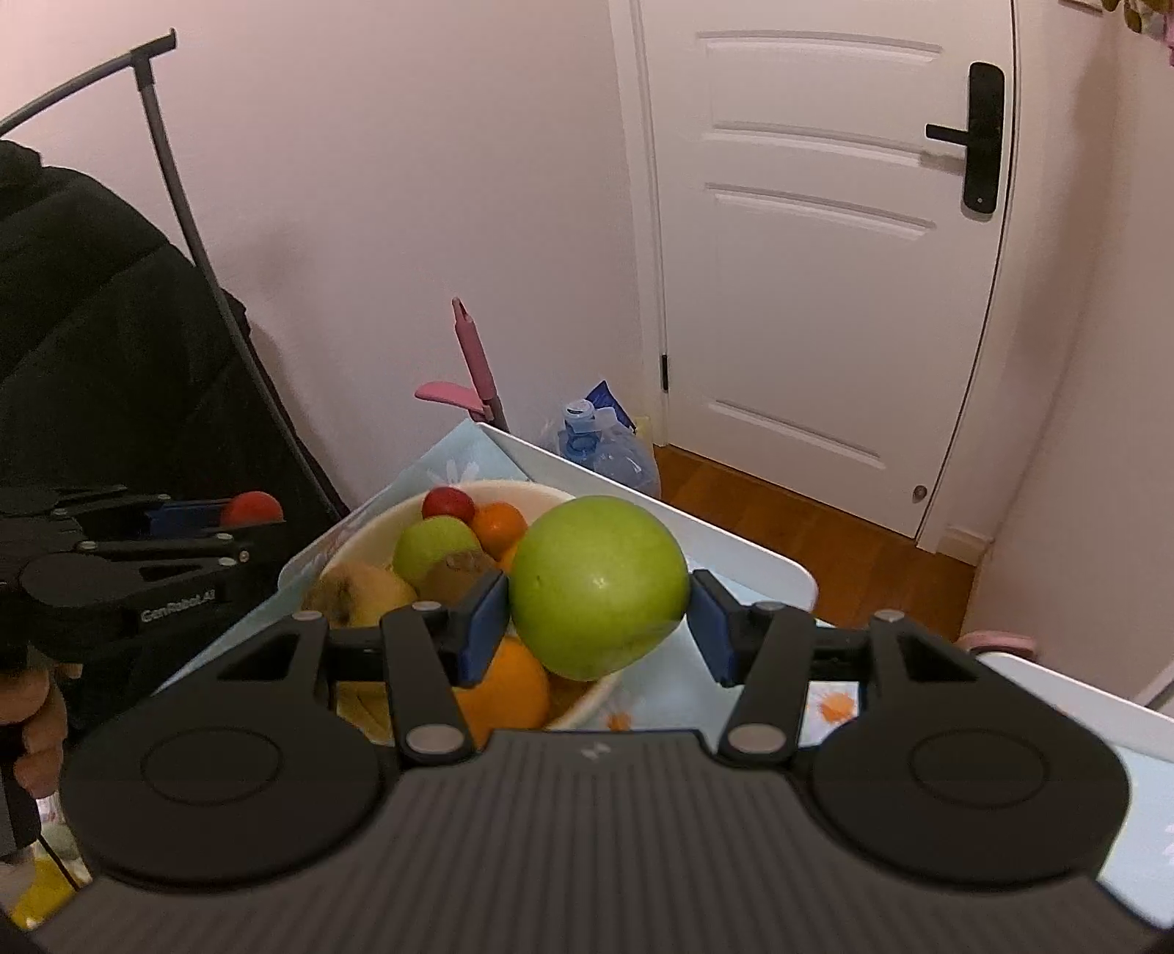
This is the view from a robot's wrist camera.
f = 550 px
**Question:** From the viewpoint of the camera, is the bowl at x=373, y=544 to the right or left of the green apple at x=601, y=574?
**Answer:** left

**Question:** Does the green apple exceed the width that fits between gripper fingers opened to 10 cm? Reply YES or NO.
**Answer:** NO

**Question:** How does the bowl at x=373, y=544 compare with the green apple in distance from the camera? Answer farther or closer.
**Answer:** farther

**Question:** which direction in depth does the red fruit at x=446, y=501 travel to get to the green apple: farther from the camera or closer to it?
**Answer:** closer

